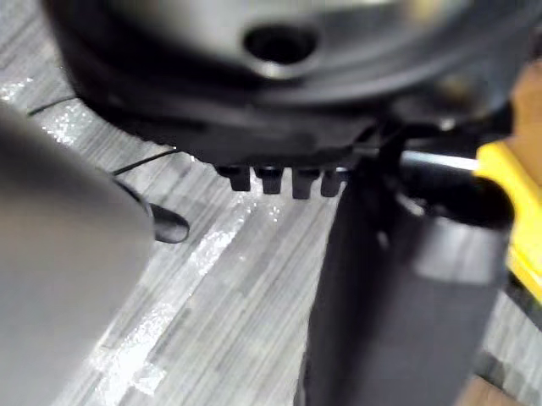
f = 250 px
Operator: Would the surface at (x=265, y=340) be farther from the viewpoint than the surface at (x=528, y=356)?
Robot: No.
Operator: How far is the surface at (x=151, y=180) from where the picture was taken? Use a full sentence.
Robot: The camera is separated from the surface at (x=151, y=180) by 56.5 centimeters.
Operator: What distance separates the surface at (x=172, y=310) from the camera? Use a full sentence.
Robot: Judging by eye, the surface at (x=172, y=310) is 59.6 centimeters from the camera.
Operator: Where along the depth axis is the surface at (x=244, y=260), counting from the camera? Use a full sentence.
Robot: From the viewpoint of this photo, the surface at (x=244, y=260) is 64.2 centimeters away.
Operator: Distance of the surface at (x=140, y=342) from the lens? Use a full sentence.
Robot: From where the picture was taken, the surface at (x=140, y=342) is about 57.8 centimeters away.
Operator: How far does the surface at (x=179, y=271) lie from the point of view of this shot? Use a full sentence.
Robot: The camera's distance to the surface at (x=179, y=271) comes out to 59.6 centimeters.
